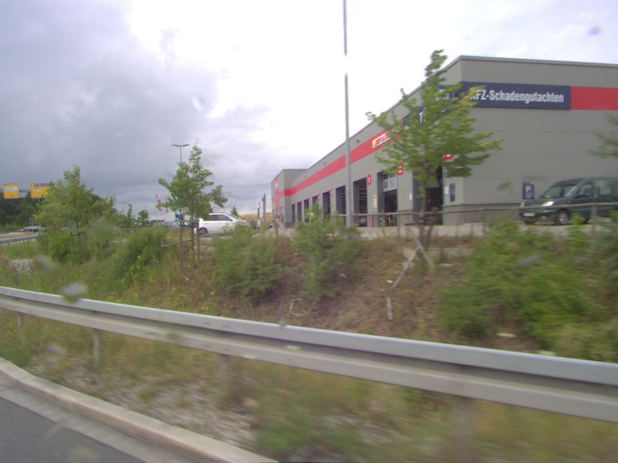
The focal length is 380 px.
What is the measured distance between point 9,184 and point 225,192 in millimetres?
56415

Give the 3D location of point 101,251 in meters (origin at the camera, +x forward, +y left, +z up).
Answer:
(19.72, 10.96, -1.04)

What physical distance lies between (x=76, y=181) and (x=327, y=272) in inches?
690

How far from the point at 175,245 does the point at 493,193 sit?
13957mm

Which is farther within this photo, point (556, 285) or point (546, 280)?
point (546, 280)

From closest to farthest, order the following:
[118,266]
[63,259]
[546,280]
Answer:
[546,280]
[118,266]
[63,259]

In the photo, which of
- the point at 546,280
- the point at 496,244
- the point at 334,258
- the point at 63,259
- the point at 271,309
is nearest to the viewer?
the point at 546,280

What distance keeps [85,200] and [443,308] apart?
2067cm

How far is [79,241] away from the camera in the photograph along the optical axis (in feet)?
70.1

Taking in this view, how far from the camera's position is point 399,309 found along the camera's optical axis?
8366 millimetres

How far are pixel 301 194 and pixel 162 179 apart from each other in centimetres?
3844

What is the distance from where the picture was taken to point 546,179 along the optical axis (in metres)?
17.5

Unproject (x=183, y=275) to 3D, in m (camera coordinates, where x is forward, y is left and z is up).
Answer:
(13.88, 4.65, -1.56)

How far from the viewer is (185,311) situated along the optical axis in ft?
40.2

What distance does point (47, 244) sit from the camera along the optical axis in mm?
27082

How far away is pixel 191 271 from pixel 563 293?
11.6 m

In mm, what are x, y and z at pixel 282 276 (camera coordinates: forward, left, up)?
(10922, 762, -1249)

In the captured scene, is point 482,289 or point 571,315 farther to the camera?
point 482,289

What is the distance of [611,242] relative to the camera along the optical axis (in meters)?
7.30

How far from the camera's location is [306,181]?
48.7 metres

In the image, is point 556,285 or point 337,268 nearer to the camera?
point 556,285

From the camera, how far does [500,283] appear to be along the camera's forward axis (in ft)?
25.3

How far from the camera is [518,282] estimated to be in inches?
297
